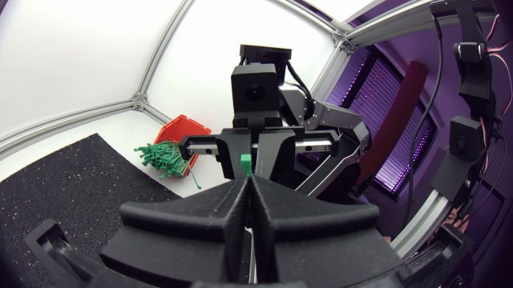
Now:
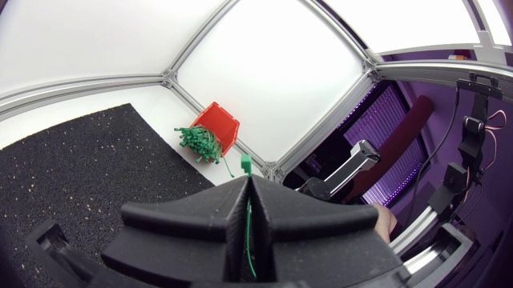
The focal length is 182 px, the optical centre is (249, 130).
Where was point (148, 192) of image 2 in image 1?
[110, 214]
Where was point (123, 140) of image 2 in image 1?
[88, 168]
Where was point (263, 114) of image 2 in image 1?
hidden
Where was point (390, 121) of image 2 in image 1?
[387, 95]
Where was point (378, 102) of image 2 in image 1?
[370, 78]
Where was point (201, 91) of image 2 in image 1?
[172, 107]
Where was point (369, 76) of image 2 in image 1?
[341, 49]
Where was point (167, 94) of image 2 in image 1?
[139, 117]
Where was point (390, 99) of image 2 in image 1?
[382, 73]
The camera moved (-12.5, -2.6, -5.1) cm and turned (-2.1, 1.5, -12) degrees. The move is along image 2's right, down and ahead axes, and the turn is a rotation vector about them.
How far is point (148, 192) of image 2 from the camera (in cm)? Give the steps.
Same point in image 1: (110, 214)
Lens distortion: too large to triangulate
Depth ≈ 32.5 cm
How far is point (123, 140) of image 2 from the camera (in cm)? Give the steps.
Same point in image 1: (88, 168)
Lens distortion: too large to triangulate
Depth ≈ 36.6 cm
